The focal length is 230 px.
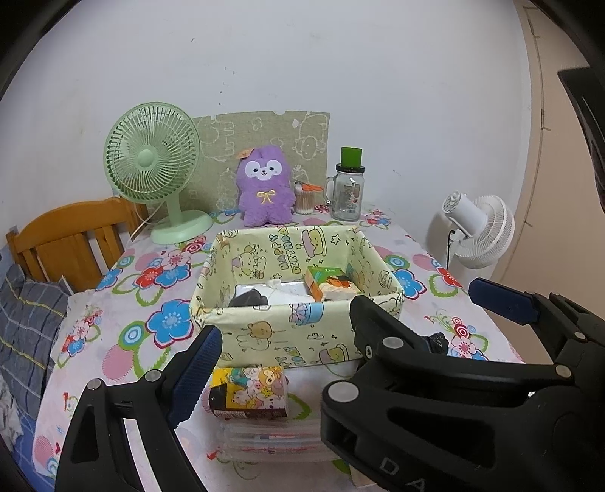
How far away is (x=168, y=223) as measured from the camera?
1.724ft

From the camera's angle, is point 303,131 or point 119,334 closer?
point 119,334

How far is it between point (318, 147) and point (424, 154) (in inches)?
14.96

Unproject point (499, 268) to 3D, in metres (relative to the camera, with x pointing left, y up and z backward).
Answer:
(-1.091, -0.020, -0.965)

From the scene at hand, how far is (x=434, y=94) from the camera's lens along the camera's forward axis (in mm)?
540

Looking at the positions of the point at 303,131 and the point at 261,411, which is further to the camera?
the point at 303,131

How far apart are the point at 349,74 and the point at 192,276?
66.1cm

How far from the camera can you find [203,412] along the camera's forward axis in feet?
0.611

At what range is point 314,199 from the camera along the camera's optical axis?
61.6 centimetres

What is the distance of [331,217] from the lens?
0.605m

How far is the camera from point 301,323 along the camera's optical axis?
0.629ft

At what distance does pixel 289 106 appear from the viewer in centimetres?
52.8

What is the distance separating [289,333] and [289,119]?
0.580 m

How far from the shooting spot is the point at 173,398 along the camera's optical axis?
0.061m

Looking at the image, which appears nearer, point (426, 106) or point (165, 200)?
point (165, 200)

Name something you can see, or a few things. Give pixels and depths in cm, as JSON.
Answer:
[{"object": "colourful cartoon tissue pack", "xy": [248, 392], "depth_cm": 19.1}]

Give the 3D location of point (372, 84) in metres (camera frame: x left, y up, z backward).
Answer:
(-0.201, 0.533, -0.516)

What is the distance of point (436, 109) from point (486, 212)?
0.397 meters
